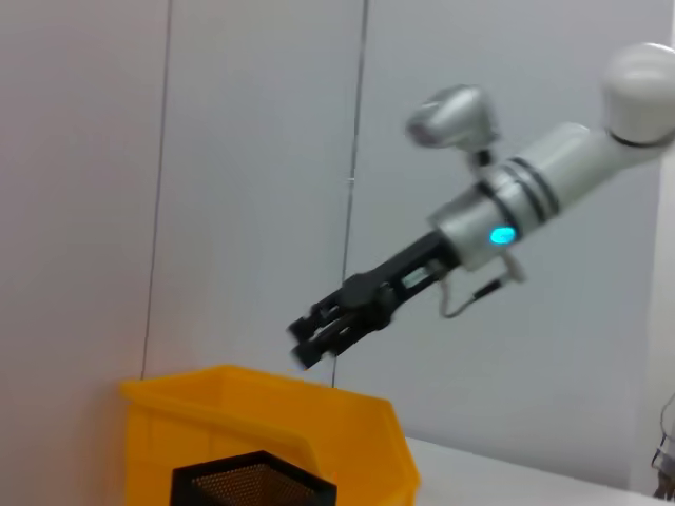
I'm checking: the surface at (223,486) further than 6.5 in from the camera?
yes
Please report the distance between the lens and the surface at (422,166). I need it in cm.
88.3 cm
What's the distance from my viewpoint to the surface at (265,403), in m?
0.608 m
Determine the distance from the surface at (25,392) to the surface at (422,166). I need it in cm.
58.2 cm
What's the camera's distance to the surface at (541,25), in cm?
83.4 cm
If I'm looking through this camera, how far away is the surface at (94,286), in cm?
52.1 cm
